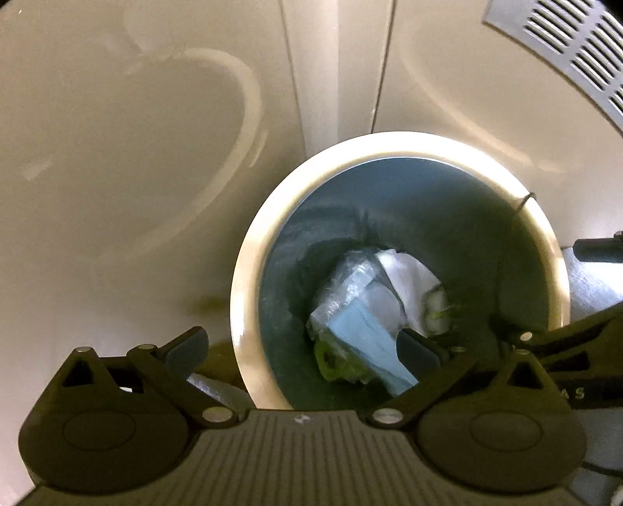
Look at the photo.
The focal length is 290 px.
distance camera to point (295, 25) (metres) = 0.15
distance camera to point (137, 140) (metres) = 0.10
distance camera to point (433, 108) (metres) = 0.18
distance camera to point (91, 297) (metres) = 0.12
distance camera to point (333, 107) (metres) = 0.24
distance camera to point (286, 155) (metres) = 0.25
